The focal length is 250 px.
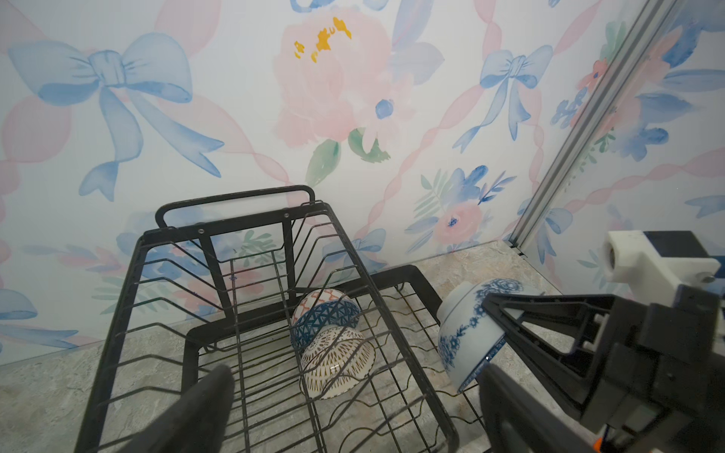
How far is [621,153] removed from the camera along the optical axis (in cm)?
51.5

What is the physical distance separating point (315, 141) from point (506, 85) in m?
0.349

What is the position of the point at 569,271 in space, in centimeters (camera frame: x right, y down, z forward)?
(54.0, 9.1, 64.2)

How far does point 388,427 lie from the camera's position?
0.354 m

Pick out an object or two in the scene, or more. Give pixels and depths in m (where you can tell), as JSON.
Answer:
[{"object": "dark-blue geometric band", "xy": [326, 319]}, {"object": "blue-white floral bowl", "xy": [465, 337], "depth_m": 0.207}, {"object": "brown-and-white patterned bowl", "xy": [337, 364], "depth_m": 0.341}]

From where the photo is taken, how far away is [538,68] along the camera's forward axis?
444mm

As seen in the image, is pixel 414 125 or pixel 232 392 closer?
pixel 232 392

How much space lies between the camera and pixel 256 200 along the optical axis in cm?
39.9

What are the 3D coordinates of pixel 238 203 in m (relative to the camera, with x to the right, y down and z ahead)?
(-0.182, -0.042, 0.391)

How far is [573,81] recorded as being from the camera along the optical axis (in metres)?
0.486

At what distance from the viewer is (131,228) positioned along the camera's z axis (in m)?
0.353

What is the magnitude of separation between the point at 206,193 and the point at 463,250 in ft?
1.937

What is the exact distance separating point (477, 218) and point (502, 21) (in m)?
0.380

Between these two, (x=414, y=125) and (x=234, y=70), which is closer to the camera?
(x=234, y=70)

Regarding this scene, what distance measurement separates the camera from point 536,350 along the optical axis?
0.539 feet

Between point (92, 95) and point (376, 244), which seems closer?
point (92, 95)

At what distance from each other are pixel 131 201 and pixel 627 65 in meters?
0.853

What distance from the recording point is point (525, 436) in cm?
6.9
